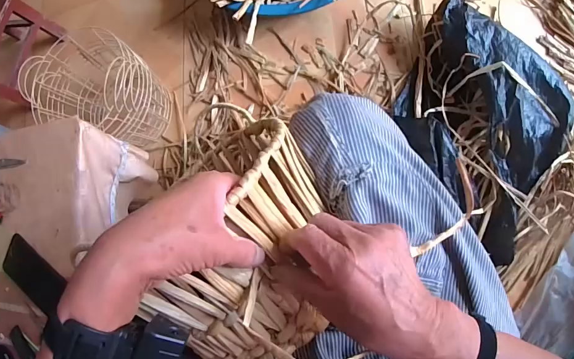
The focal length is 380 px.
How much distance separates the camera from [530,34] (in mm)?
844

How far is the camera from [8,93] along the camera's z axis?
0.998m

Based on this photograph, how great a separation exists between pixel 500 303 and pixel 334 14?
0.780 metres

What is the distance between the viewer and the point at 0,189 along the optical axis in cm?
49.0

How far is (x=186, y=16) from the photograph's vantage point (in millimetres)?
965

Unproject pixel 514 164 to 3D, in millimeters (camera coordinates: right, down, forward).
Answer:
(518, -35, 748)

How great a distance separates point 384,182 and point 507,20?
81.6 cm

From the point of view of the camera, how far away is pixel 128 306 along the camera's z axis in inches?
8.85

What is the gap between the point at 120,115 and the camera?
2.286 ft

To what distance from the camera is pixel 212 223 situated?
259 millimetres

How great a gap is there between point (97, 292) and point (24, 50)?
3.422ft

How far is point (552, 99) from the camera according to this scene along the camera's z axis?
71.6 centimetres

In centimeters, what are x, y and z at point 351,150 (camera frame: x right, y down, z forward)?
(7.0, -3.1, 40.2)

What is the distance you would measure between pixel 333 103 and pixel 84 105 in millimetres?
735

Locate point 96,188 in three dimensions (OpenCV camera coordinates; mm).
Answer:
(-294, 14, 535)

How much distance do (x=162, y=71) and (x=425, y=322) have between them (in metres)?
0.912

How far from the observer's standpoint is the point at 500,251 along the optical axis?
0.712m
